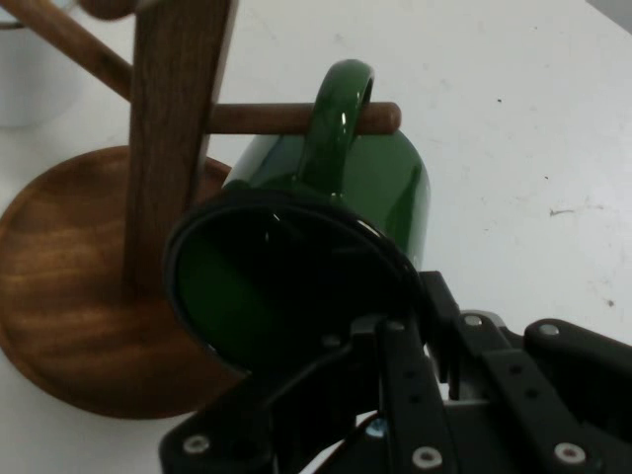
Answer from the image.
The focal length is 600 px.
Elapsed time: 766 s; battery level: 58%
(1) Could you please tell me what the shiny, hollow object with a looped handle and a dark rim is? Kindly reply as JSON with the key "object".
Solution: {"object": "mug"}
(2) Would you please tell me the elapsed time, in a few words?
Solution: 766 s
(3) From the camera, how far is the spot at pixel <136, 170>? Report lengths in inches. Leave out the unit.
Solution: 7.7
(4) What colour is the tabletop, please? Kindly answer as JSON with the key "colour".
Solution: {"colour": "white"}
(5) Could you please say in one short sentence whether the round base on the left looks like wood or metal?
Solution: The round base looks like wood.
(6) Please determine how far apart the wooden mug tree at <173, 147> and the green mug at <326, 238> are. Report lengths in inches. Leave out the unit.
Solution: 2.9
